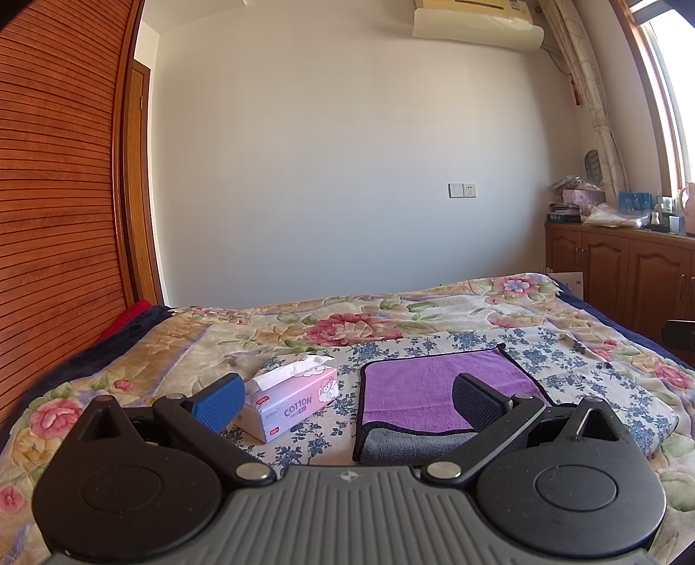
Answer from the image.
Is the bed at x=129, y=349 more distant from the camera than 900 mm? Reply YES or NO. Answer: NO
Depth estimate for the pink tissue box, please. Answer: The pink tissue box sits about 418 mm away.
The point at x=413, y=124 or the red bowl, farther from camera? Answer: I can't tell, because I don't see any red bowl.
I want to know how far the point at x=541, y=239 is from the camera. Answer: About 1774 mm from the camera.
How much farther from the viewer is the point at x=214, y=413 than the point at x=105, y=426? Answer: The point at x=214, y=413 is 37 mm farther back.
